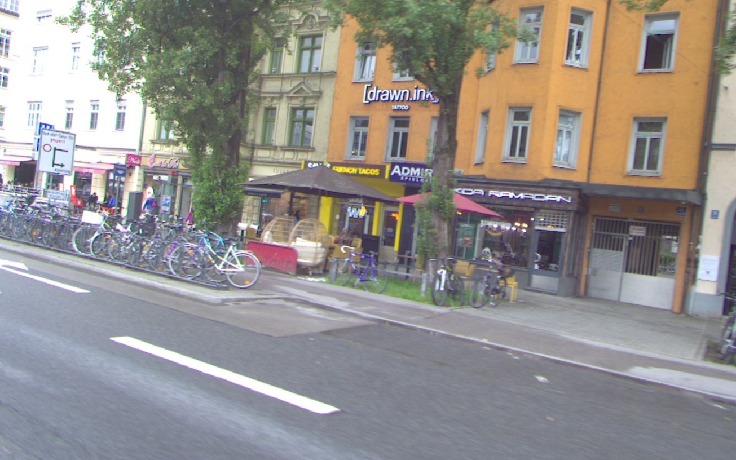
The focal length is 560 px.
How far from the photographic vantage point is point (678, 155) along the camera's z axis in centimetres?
1746

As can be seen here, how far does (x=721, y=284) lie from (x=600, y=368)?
1133cm

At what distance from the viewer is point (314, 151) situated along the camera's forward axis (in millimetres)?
25681

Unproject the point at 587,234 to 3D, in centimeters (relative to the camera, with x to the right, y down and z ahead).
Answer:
(753, 16, 1881)

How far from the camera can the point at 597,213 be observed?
61.4 ft

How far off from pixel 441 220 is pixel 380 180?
9.90 metres

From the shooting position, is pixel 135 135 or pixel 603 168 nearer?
pixel 603 168

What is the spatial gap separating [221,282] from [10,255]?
5923 mm

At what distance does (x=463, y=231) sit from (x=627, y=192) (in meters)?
5.68

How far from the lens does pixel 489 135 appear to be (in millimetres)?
19702

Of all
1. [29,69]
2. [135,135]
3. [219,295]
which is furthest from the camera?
[29,69]

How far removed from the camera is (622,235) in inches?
733

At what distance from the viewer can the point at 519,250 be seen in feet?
84.2

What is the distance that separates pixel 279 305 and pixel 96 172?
2641 centimetres

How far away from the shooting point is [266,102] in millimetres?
27512

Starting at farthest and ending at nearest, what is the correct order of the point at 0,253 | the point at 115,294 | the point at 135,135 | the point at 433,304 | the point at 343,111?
the point at 135,135 > the point at 343,111 > the point at 0,253 > the point at 433,304 > the point at 115,294

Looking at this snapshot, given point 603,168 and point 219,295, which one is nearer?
point 219,295

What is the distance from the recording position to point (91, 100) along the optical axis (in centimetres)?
3604

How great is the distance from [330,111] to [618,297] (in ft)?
46.9

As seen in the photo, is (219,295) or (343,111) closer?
(219,295)

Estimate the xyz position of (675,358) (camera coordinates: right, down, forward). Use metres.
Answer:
(5.15, 2.07, 9.12)

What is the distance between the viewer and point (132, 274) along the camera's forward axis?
11153mm

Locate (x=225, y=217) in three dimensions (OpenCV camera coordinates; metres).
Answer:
(-4.57, -0.39, 18.07)
